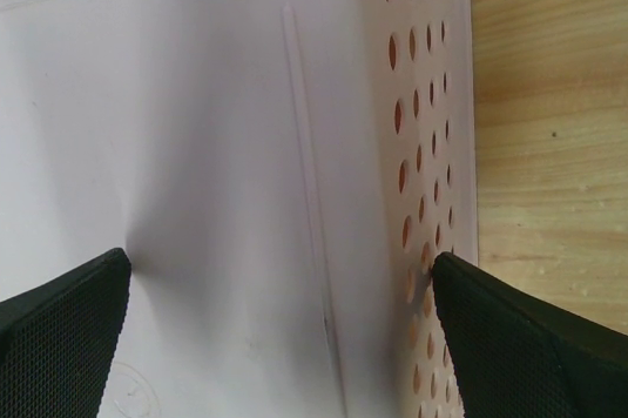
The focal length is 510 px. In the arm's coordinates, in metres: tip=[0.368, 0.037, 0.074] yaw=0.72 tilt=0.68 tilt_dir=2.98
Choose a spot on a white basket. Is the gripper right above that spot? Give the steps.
White basket: pixel (154, 103)
Where the gripper would land: (279, 259)
Offset right in the image ≈ -0.018 m
Offset up in the image ≈ 0.049 m
Image right, in the arm's axes = (cos(yaw), sin(yaw)) = (cos(0.72), sin(0.72)) = (0.752, 0.659)
Image up, in the arm's axes = (-sin(yaw), cos(yaw)) = (-0.659, 0.752)
Move = offset right * image right + offset up * image up = -0.018 * (0.752, 0.659) + 0.049 * (-0.659, 0.752) = (-0.046, 0.025) m
Goal = tip + move = (0.368, 0.037) + (-0.046, 0.025) = (0.322, 0.062) m
Distance to move = sqrt((-0.046)^2 + 0.025^2) = 0.052 m
Lined up (within 0.02 m)? 0.052 >= 0.02, so no
